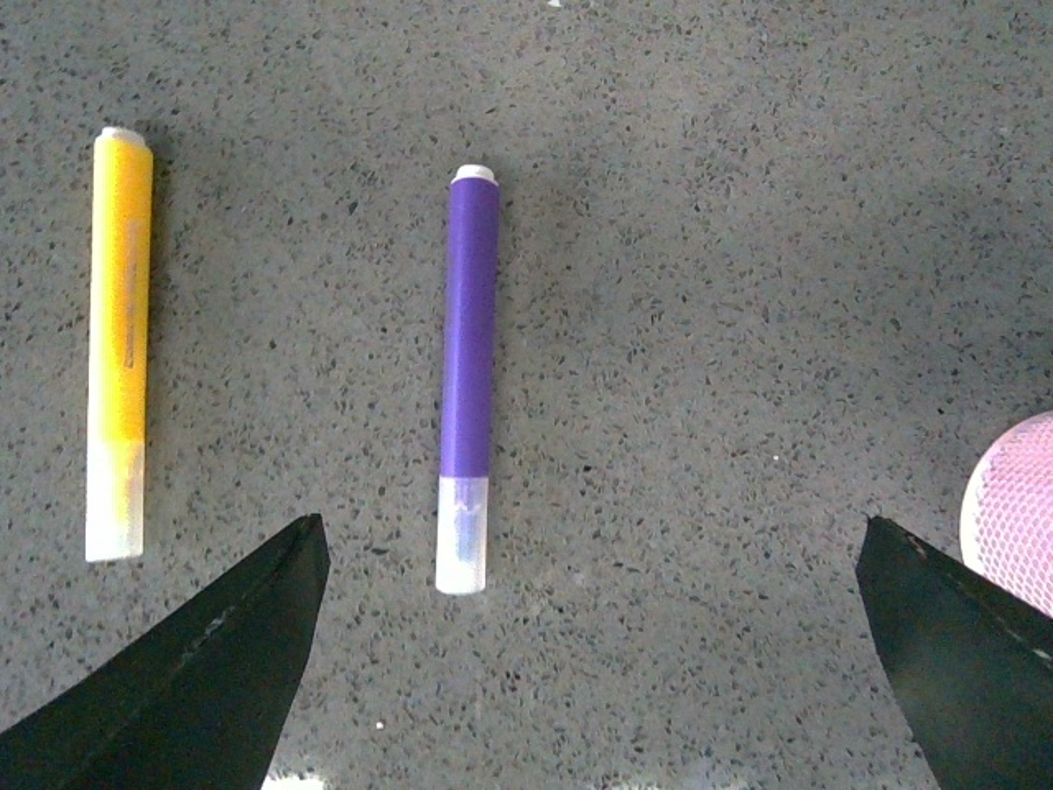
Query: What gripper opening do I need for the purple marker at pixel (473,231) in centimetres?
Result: 1.5 cm
